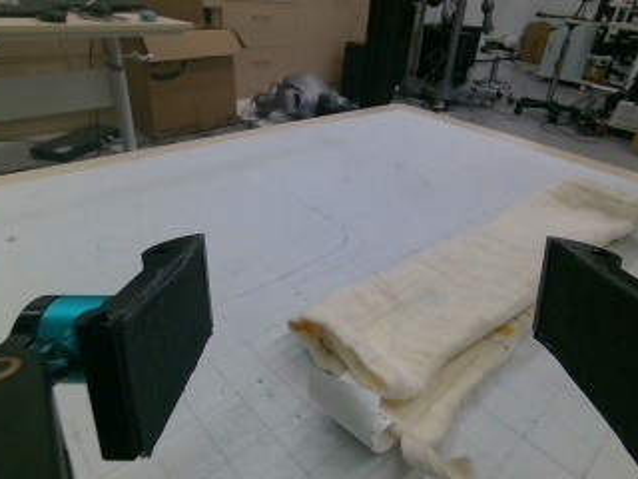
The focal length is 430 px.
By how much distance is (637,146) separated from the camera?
269.5 cm

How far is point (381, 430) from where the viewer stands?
0.163 meters

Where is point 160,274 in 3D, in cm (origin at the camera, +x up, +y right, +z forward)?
(-0.6, -2.9, 8.0)

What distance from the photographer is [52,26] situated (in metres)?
1.221

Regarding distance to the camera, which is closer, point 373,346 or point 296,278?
point 373,346

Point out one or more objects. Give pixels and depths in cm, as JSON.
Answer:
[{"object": "towel", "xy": [467, 290], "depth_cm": 23.6}]

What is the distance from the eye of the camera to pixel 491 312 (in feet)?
0.717

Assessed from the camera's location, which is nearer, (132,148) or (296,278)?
(296,278)

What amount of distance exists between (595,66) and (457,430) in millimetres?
4139

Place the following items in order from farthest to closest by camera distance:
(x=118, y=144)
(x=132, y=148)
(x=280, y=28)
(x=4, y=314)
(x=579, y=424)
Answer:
1. (x=280, y=28)
2. (x=118, y=144)
3. (x=132, y=148)
4. (x=4, y=314)
5. (x=579, y=424)

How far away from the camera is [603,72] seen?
3.376 metres

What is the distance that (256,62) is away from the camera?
2.879 meters

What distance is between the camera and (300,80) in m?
2.607

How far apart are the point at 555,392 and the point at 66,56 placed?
2.248 metres

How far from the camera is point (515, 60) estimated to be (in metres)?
3.772

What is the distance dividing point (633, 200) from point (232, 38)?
2386 mm

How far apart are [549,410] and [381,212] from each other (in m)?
0.194

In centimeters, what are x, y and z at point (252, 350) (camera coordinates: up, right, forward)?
(-5.5, -3.3, 21.5)
